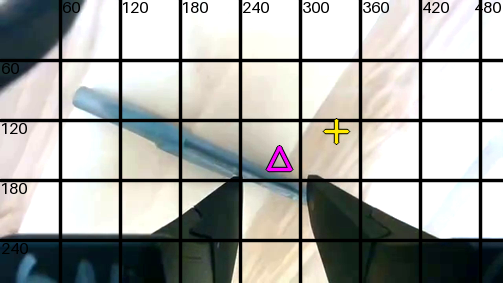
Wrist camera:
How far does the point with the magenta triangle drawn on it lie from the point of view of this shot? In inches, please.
Approx. 4.6 in.
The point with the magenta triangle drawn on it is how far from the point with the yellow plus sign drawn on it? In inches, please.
Approx. 1.1 in.
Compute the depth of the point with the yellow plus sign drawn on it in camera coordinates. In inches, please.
Approx. 4.6 in.
